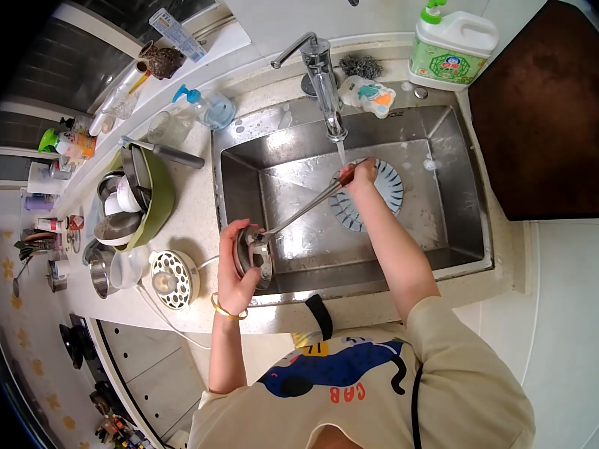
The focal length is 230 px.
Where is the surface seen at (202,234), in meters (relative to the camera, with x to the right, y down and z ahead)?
(-0.240, 0.022, 0.533)

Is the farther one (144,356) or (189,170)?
(144,356)

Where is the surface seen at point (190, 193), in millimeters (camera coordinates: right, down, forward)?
(-284, -82, 550)

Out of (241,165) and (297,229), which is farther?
(297,229)

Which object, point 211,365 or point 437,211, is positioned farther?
point 437,211

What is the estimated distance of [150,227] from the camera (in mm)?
495

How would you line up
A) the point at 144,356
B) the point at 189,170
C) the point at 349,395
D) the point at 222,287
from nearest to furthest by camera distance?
the point at 349,395
the point at 222,287
the point at 189,170
the point at 144,356

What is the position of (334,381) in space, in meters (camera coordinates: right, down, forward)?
(0.041, 0.207, 0.253)

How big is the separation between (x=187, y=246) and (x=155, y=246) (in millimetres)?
158

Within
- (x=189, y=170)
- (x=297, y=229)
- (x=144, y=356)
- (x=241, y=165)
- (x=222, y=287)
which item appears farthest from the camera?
(x=144, y=356)

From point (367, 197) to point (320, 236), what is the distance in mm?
303

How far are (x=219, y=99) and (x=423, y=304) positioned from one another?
1.970ft

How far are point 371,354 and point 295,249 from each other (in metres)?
0.467

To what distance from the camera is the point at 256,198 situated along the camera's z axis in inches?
27.56

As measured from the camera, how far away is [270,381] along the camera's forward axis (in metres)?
0.248

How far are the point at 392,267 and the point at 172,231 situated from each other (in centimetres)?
55.7

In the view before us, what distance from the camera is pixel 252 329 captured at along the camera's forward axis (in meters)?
0.512

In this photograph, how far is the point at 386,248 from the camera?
342mm

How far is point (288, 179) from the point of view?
2.310 feet

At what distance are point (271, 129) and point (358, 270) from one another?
1.471 ft

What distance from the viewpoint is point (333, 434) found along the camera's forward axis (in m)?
0.134

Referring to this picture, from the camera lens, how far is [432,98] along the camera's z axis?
0.405m

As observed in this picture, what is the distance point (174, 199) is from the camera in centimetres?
56.2
